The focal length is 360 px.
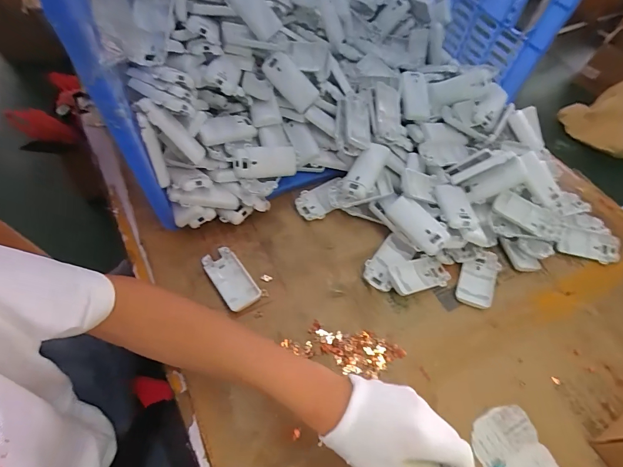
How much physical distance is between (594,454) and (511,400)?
99mm

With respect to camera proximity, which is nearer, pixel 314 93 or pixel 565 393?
pixel 565 393

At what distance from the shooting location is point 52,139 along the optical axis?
3.683ft

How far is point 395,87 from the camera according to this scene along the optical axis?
0.577m

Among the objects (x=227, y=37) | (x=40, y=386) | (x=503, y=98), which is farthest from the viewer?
(x=503, y=98)

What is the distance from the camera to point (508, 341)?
0.477 meters

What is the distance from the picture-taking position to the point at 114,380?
594 millimetres

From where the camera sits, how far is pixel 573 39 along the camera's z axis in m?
2.028

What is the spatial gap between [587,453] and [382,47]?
0.740 meters

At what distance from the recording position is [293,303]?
488 millimetres

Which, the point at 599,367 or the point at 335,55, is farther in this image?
the point at 335,55

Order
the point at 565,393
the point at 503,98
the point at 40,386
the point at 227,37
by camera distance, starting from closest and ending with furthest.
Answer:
the point at 40,386 → the point at 565,393 → the point at 227,37 → the point at 503,98

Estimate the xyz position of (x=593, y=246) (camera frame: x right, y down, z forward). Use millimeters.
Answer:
(449, 20, 570)

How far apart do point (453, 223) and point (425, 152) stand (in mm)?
145

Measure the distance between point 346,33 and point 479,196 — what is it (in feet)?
1.352

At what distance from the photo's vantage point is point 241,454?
0.393 m

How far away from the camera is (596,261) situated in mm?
562

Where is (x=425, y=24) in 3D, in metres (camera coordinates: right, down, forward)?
(0.228, -0.420, 0.718)

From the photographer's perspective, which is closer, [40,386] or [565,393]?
[40,386]

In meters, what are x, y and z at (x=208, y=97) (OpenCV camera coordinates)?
(-0.150, -0.200, 0.524)

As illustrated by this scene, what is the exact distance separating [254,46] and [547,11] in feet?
1.490

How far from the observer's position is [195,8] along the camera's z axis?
0.498 m

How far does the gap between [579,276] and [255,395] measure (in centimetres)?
50.4
